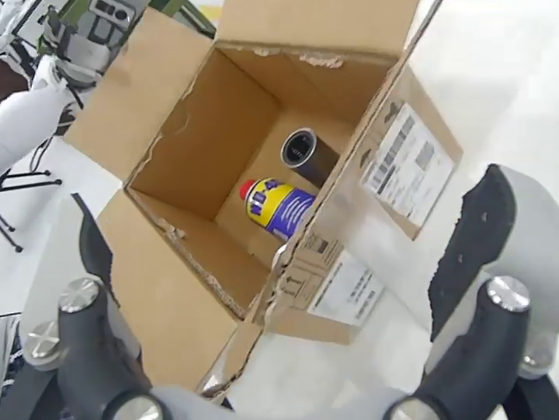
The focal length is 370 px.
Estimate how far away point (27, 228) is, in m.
2.521
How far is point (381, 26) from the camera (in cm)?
29.3
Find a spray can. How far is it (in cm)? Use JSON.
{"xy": [276, 204], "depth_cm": 42.8}
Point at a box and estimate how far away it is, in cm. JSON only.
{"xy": [189, 117], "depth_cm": 51.8}
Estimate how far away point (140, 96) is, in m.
0.530
